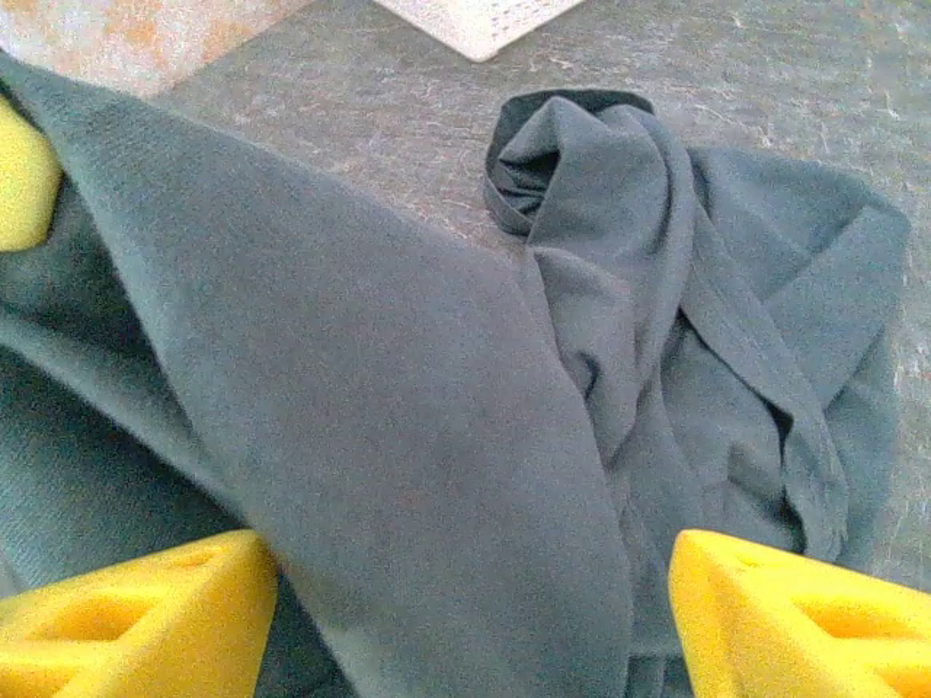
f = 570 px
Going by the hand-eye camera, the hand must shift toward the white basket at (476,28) up.
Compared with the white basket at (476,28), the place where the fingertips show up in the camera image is lower.
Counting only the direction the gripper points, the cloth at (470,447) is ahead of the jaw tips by 1.0 inches.
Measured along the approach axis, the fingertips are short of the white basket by 16.6 inches.
